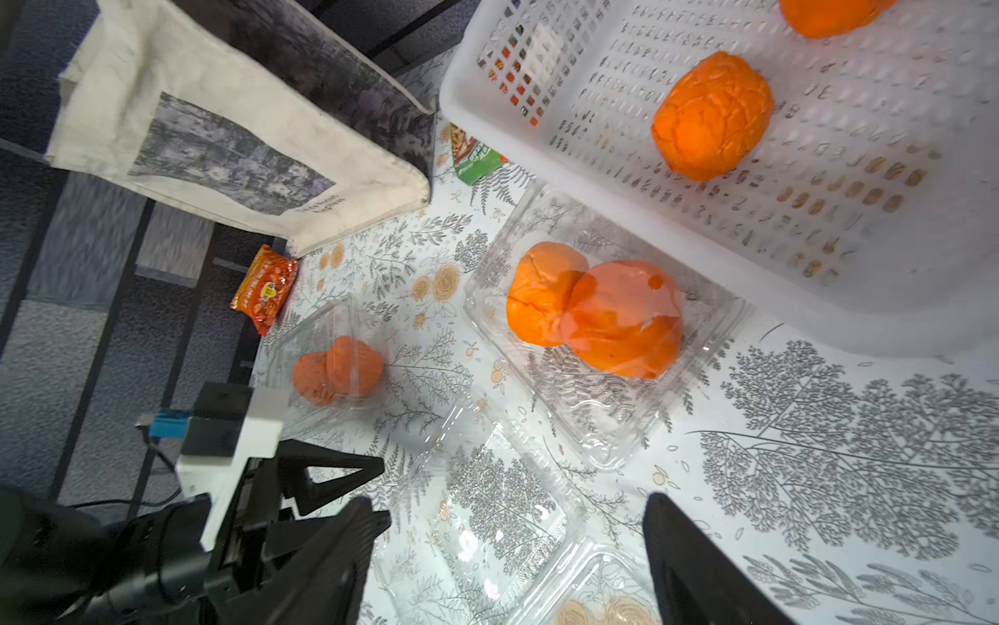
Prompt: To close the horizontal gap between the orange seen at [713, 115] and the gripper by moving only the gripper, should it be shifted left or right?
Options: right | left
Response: right

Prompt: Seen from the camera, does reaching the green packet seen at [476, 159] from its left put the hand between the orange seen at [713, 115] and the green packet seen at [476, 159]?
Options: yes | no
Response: no

